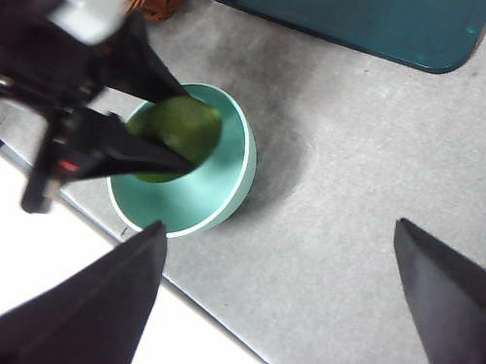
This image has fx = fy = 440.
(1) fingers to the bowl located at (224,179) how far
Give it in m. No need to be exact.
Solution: 0.24 m
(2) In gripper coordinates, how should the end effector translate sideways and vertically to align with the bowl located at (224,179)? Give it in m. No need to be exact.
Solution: 0.05 m to the left, 0.10 m down
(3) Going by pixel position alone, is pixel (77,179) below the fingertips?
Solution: no
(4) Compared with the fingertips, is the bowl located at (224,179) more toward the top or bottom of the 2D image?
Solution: top
